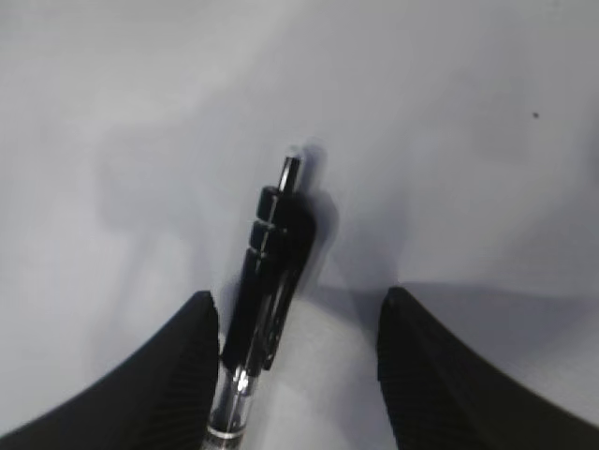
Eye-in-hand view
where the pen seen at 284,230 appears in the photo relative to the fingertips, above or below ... Above.
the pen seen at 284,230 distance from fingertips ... 0.021m.
